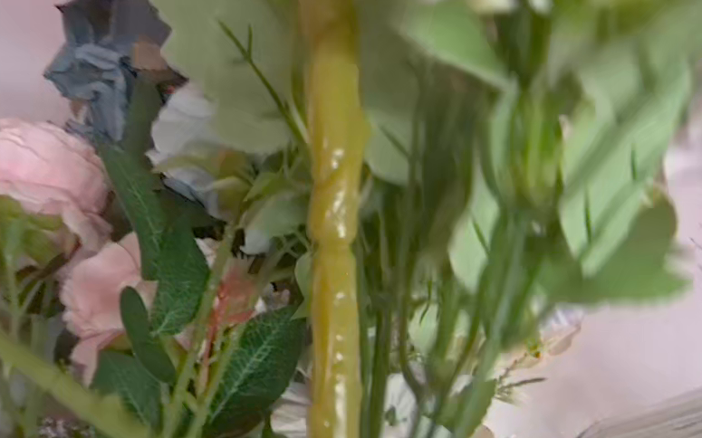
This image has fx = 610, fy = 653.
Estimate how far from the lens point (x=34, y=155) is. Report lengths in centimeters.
Around 23.3 centimeters.
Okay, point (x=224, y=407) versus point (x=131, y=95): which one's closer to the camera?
point (x=224, y=407)
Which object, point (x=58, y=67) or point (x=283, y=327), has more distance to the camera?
Point (x=58, y=67) is further.
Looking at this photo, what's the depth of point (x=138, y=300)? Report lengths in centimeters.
20.9 centimeters from the camera.
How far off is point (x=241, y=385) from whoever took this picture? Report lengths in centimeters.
I'd estimate 21.1 centimeters.
